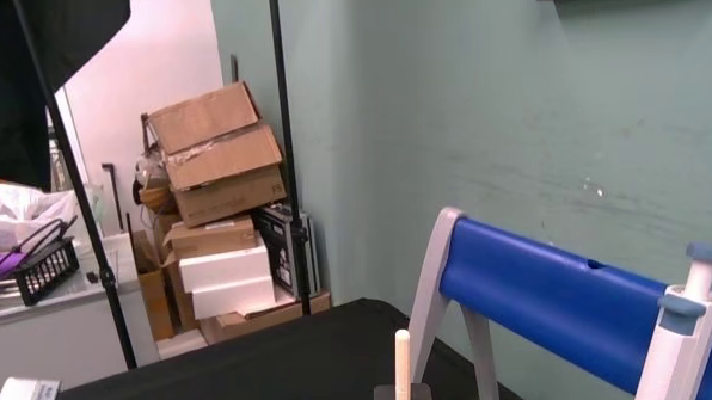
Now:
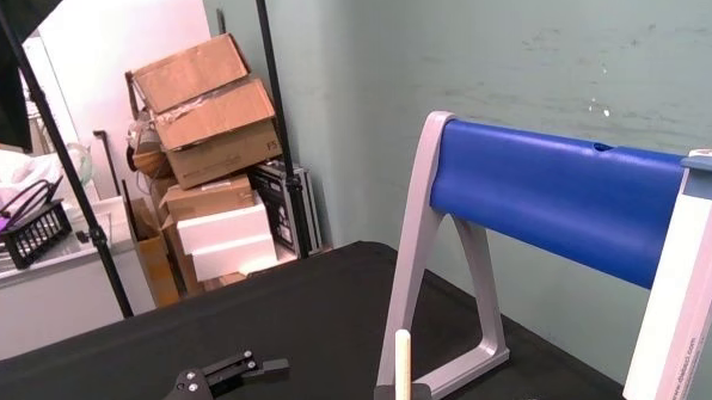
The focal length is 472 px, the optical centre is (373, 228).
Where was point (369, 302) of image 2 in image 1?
[372, 363]
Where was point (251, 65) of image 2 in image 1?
[262, 111]
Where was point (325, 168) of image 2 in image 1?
[328, 216]
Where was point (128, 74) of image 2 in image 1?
[144, 116]
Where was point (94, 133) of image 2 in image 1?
[103, 165]
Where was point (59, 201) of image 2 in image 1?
[70, 238]
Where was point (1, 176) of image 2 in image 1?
[16, 211]
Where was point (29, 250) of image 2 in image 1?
[38, 286]
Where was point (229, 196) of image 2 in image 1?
[232, 237]
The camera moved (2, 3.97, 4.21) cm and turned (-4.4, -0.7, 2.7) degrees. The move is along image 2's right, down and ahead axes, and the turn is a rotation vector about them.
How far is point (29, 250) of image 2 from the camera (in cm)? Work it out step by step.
Same point in image 1: (38, 286)
Lens distortion: small
Corrected for the turn = (38, 286) rotated by (4.4, 0.7, -2.7) degrees = (51, 264)
Shift in x = 51 − 29 = 22 px
Pixels from centre = 51 − 373 = -322 px
Depth = (focal length × move right − pixels from centre × move ahead) ÷ shift = (472 × 2 − (-322) × 4.21) ÷ 22 = (944 − (-1355.62)) ÷ 22 = 2299.62 ÷ 22 = 104.5 cm
